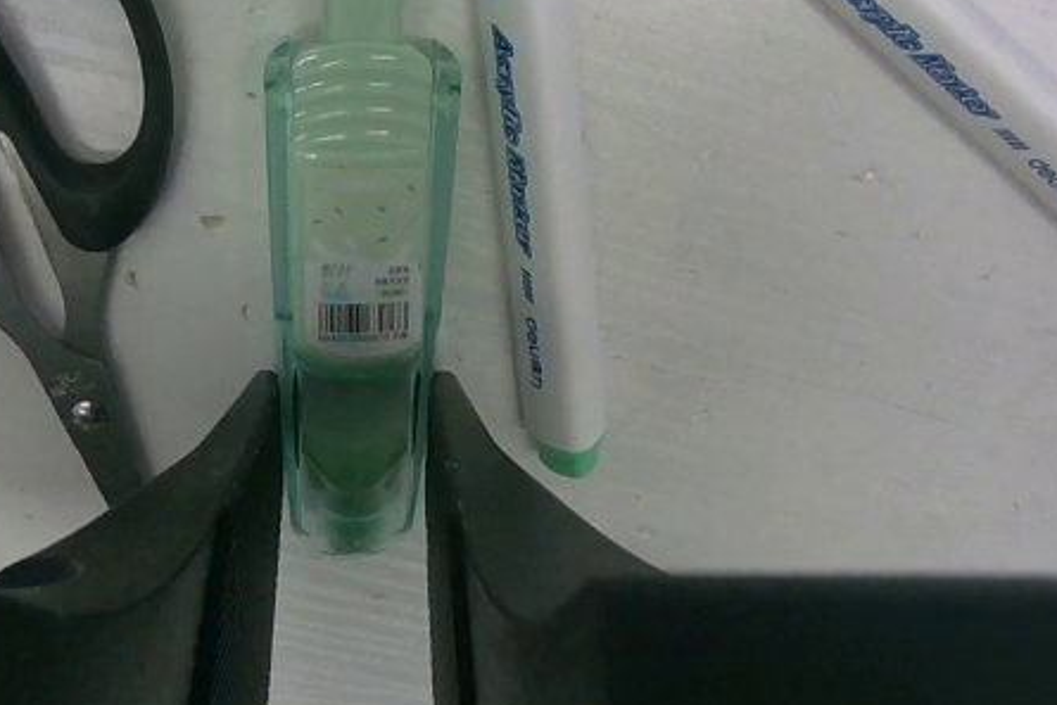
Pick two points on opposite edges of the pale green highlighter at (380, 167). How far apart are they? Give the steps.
Actual size ≈ 2.6 cm
Edge pixels: (269, 167), (452, 167)
Size in the image = 452 - 269 = 183 px
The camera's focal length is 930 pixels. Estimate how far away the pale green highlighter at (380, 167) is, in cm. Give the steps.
Distance from the camera = focal length * actual size / size in the image = 930 * 2.6 / 183 = 13.2 cm
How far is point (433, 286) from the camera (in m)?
0.14
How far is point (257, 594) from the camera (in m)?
0.11
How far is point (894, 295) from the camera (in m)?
0.15
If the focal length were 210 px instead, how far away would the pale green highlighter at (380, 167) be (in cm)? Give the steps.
Distance from the camera = focal length * actual size / size in the image = 210 * 2.6 / 183 = 3.0 cm
